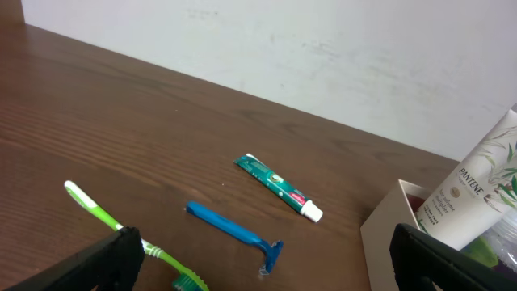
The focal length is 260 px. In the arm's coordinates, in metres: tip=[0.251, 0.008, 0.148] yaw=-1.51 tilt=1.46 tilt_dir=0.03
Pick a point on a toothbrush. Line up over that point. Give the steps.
Toothbrush: pixel (102, 215)
Where the gripper would land: below the picture
Error right in the picture ≈ -0.114 m
Error up in the picture ≈ 0.119 m
Picture right, in the arm's axes = (cos(yaw), sin(yaw)) = (cos(-1.51), sin(-1.51)) = (0.061, -0.998)
Picture up, in the arm's axes = (-sin(yaw), cos(yaw)) = (0.998, 0.061)
Move = error right · picture right + error up · picture up = -0.114 · (0.061, -0.998) + 0.119 · (0.998, 0.061) = (0.112, 0.121) m
Target = tip + move = (0.251, 0.008) + (0.112, 0.121) = (0.363, 0.129) m
Length of the move = √(0.112² + 0.121²) = 0.165 m
Already lined up (within 0.02 m)? 0.165 ≥ 0.02, so no
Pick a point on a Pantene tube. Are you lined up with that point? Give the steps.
Pantene tube: pixel (477, 194)
Where the gripper would land: below the picture
Error right in the picture ≈ 0.210 m
Error up in the picture ≈ 0.112 m
Picture right, in the arm's axes = (cos(yaw), sin(yaw)) = (cos(-1.51), sin(-1.51)) = (0.061, -0.998)
Picture up, in the arm's axes = (-sin(yaw), cos(yaw)) = (0.998, 0.061)
Move = error right · picture right + error up · picture up = 0.210 · (0.061, -0.998) + 0.112 · (0.998, 0.061) = (0.125, -0.203) m
Target = tip + move = (0.251, 0.008) + (0.125, -0.203) = (0.376, -0.195) m
Length of the move = √(0.125² + (-0.203)²) = 0.238 m
Lined up (within 0.02 m)? 0.238 ≥ 0.02, so no
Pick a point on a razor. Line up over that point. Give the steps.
Razor: pixel (234, 230)
Where the gripper would land: below the picture
Error right in the picture ≈ 0.019 m
Error up in the picture ≈ 0.125 m
Picture right, in the arm's axes = (cos(yaw), sin(yaw)) = (cos(-1.51), sin(-1.51)) = (0.061, -0.998)
Picture up, in the arm's axes = (-sin(yaw), cos(yaw)) = (0.998, 0.061)
Move = error right · picture right + error up · picture up = 0.019 · (0.061, -0.998) + 0.125 · (0.998, 0.061) = (0.126, -0.011) m
Target = tip + move = (0.251, 0.008) + (0.126, -0.011) = (0.377, -0.003) m
Length of the move = √(0.126² + (-0.011)²) = 0.126 m
Already lined up (within 0.02 m)? 0.126 ≥ 0.02, so no
